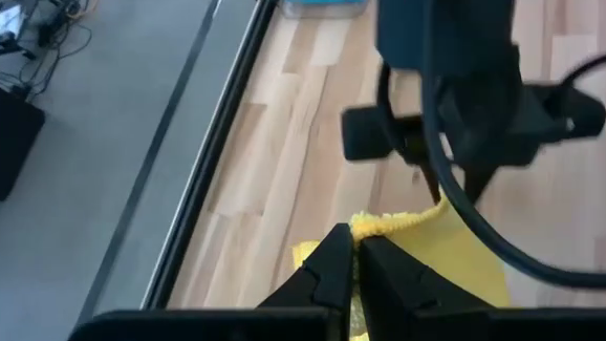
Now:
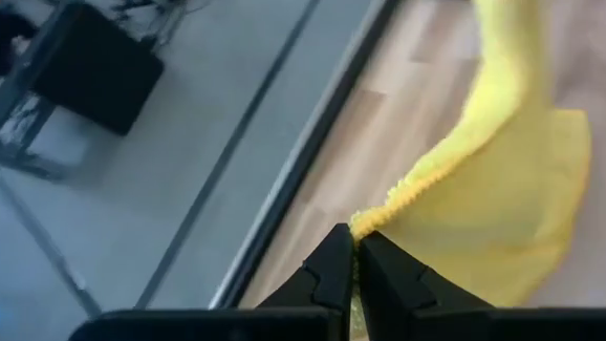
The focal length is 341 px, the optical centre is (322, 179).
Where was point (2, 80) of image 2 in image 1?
out of view
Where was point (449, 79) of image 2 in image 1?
[316, 83]
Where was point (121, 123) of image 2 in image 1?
[0, 185]
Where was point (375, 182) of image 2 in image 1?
[269, 180]
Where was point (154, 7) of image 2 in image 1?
[21, 54]
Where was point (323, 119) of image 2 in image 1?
[214, 134]
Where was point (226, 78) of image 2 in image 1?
[121, 119]
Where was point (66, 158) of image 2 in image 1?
out of view
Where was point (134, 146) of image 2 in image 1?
[19, 209]
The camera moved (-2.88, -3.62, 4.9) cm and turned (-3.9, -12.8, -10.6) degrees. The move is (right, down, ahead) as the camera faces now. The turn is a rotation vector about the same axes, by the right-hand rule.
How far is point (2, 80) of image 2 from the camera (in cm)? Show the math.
In image 1: out of view, so can't triangulate
Estimated depth ≈ 204.5 cm
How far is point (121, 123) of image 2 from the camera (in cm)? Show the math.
In image 1: (0, 185)
Lens distortion: small
Corrected for the turn = (0, 185) rotated by (3.9, 12.8, 10.6) degrees = (124, 119)
Shift in y = 119 - 123 = -4 px, too small to triangulate
Estimated depth ≈ 225.0 cm
